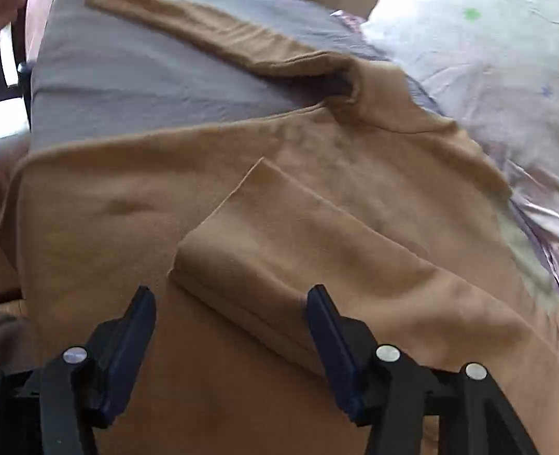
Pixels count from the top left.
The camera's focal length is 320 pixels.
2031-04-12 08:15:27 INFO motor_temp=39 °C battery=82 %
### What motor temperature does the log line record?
The log line records a motor temperature of 39 °C.

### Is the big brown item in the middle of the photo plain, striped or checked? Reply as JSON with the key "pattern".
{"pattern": "plain"}

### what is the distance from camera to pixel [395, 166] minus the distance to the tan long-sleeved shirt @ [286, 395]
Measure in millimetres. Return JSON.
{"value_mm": 127}

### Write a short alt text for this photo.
Black gripper fingers reach toward a tan garment spread out on a grey surface.

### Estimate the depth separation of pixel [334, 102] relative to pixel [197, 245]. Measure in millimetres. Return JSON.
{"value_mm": 125}

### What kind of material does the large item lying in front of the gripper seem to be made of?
It seems to be made of soft fabric.

